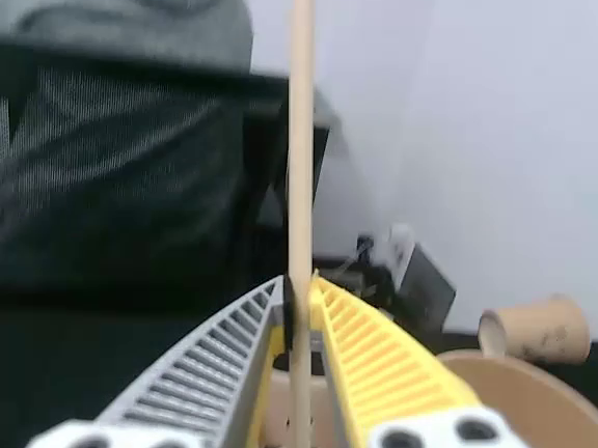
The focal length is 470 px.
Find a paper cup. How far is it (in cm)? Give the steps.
Position in the image: (547, 330)
Endpoints: (534, 304), (534, 360)
Apparent span = 360 - 304 = 56 px
Actual span ≈ 5.7 cm
Distance from the camera = focal length · actual span / apparent span = 470 · 5.7 / 56 = 47.8 cm
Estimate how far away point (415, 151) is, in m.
1.567
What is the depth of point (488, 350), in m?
0.513
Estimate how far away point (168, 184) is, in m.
0.643
